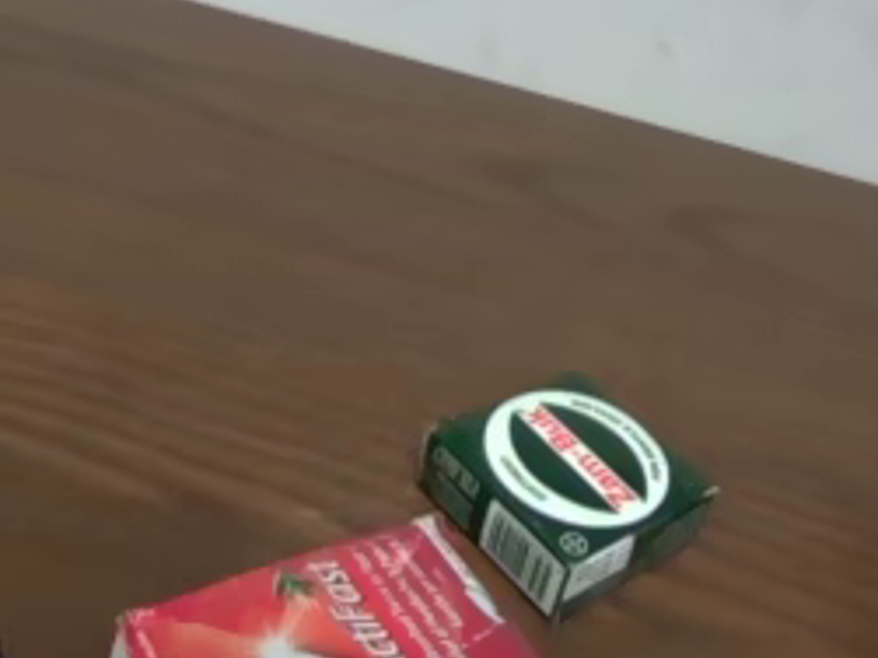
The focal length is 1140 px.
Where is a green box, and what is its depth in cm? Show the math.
Pixel: (561, 484)
Opposite edges: (491, 408), (647, 569)
Size in pixels = √((647 − 491)² + (569 − 408)²) = 224 px
Real size ≈ 6.5 cm
Depth = focal length × real size / size in pixels = 1140 × 6.5 / 224 = 33.1 cm
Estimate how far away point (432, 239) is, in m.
0.465
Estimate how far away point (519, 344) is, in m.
0.421
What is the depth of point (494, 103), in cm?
59.1
